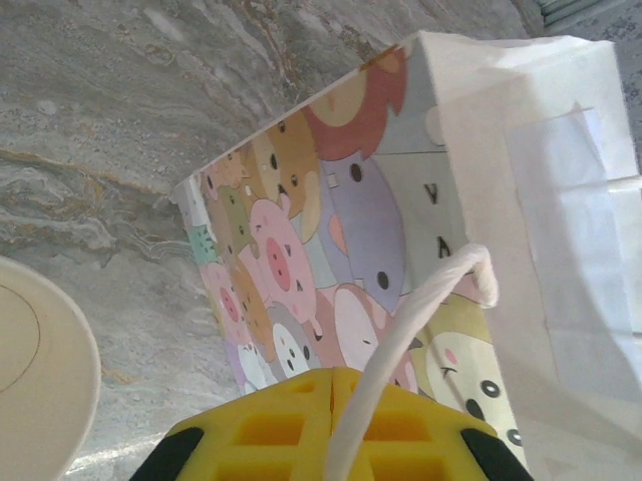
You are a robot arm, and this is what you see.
<question>Please tell me the depth of the spot at pixel column 11, row 346 as seen from the camera. Reply in plain English.</question>
<answer>I'd estimate 198 millimetres.</answer>
<question>Please tell me the depth of the spot at pixel column 258, row 32 as seen from the camera. Reply in plain English.</question>
<answer>I'd estimate 371 millimetres.</answer>
<question>Please tell me the depth of the spot at pixel column 213, row 141 as seen from the camera. Reply in plain English.</question>
<answer>I'd estimate 340 millimetres.</answer>
